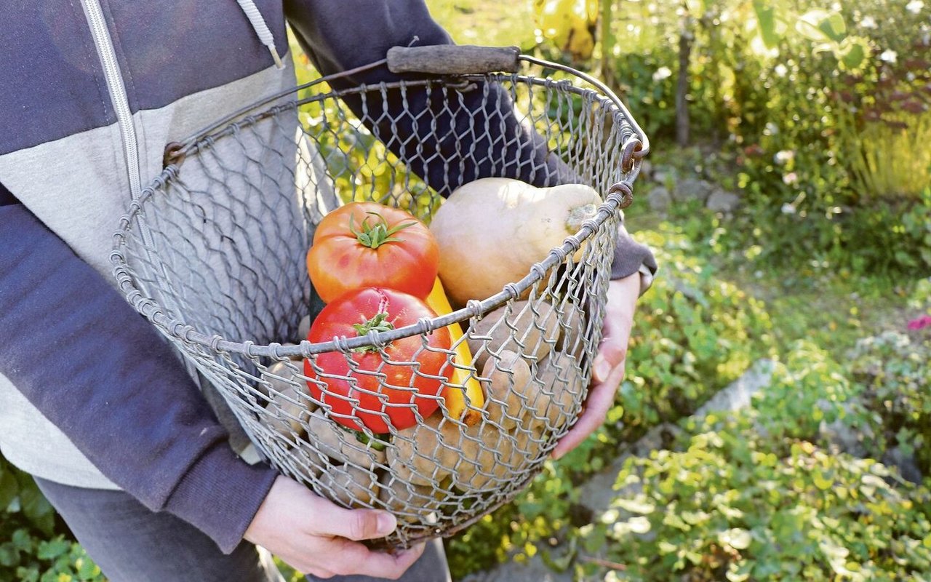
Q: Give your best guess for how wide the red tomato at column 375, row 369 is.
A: 9.4 centimetres
